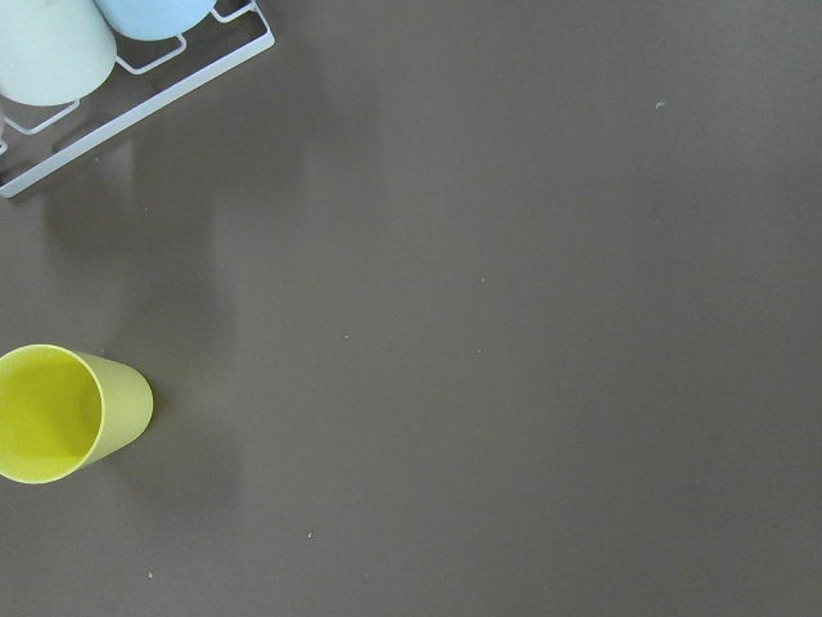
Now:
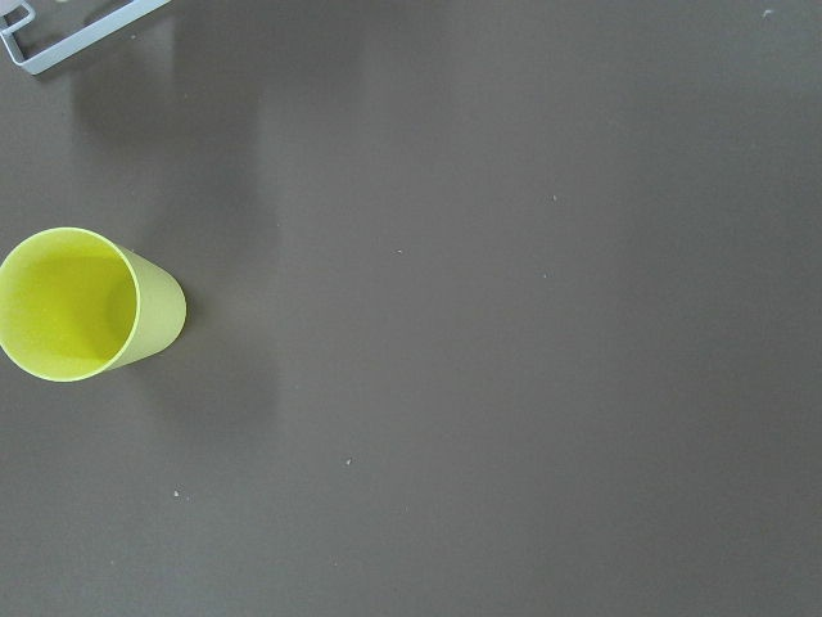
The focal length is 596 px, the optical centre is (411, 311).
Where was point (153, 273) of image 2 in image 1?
[119, 373]
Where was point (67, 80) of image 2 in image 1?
[38, 201]
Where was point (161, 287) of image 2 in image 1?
[127, 385]
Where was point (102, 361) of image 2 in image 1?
[75, 460]
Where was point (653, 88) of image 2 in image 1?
[562, 176]
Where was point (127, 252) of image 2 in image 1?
[92, 359]
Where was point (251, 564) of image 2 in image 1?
out of view
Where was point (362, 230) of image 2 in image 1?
[311, 320]
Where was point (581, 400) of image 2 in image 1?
[520, 463]
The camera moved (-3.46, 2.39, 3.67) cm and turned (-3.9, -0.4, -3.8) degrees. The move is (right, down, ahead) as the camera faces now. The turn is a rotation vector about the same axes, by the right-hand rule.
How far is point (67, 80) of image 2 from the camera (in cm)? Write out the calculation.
In image 1: (38, 201)
Lens distortion: small
With the camera's turn undone = (38, 201) rotated by (3.9, 0.4, 3.8) degrees = (47, 134)
Parallax in y = 134 - 80 = 54 px
Pixels from centre = 134 - 311 = -177 px
Depth = (focal length * move down - pixels from centre * move ahead) / parallax = (596 * 2.39 - (-177) * 3.67) / 54 = (1424.44 - (-649.59)) / 54 = 2074.03 / 54 = 38.4 cm
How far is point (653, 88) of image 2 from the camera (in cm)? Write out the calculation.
In image 1: (562, 176)
Lens distortion: small
With the camera's turn undone = (562, 176) rotated by (3.9, 0.4, 3.8) degrees = (579, 143)
Parallax in x = 579 - 653 = -74 px
Pixels from centre = 579 - 411 = 168 px
Depth = (focal length * move right - pixels from centre * move ahead) / parallax = (596 * (-3.46) - 168 * 3.67) / (-74) = (-2062.16 - 616.56) / (-74) = -2678.72 / (-74) = 36.2 cm
